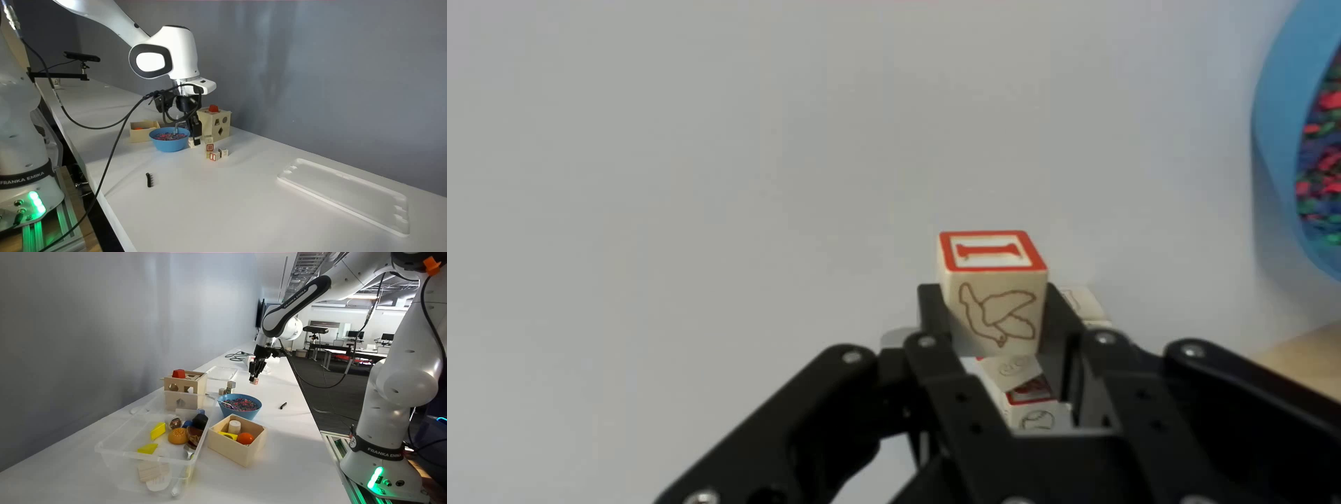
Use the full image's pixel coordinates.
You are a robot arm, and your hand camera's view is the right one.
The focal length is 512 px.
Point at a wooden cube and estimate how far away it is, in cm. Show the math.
Pixel: (999, 318)
Edge pixels: (992, 231), (994, 358)
Size in pixels = √((994 − 992)² + (358 − 231)²) = 127 px
Physical size ≈ 3.9 cm
Depth = focal length × physical size / size in pixels = 512 × 3.9 / 127 = 15.7 cm
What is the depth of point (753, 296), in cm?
27.5
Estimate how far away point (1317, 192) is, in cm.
22.9
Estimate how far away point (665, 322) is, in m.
0.279
